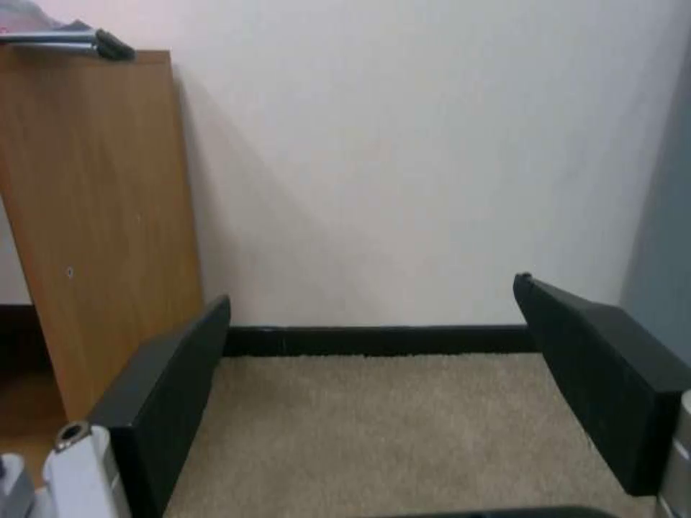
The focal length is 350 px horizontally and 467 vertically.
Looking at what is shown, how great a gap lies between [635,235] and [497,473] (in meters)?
0.456

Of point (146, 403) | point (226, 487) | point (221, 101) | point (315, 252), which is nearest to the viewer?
point (146, 403)

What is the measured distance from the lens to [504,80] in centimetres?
58.6

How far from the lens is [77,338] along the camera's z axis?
1.174 feet

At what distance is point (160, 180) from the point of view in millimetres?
521

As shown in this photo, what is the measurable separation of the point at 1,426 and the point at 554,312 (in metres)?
0.691

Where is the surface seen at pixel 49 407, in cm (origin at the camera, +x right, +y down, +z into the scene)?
(-44.3, 16.5, 51.4)

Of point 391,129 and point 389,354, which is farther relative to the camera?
point 389,354

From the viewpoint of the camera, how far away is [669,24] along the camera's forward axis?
1.846ft

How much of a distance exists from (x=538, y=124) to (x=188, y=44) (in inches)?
23.51

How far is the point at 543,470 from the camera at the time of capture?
552 mm

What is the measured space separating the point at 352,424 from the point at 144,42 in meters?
0.585

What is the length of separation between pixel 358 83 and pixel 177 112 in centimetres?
30.2

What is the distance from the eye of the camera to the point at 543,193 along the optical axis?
64.8 centimetres

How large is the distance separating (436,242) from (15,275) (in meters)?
0.595

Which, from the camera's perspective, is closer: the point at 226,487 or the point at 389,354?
the point at 226,487

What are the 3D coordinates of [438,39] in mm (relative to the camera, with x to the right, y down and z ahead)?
(149, -267, 564)

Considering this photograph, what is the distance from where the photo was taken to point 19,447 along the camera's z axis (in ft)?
1.531

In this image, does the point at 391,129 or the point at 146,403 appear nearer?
the point at 146,403

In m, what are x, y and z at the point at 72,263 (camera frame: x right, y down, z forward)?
(-0.278, 0.003, 0.350)

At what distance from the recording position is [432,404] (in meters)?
0.649

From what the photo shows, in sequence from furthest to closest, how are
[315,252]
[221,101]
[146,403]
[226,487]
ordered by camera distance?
[315,252]
[221,101]
[226,487]
[146,403]

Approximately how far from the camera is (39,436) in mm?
479
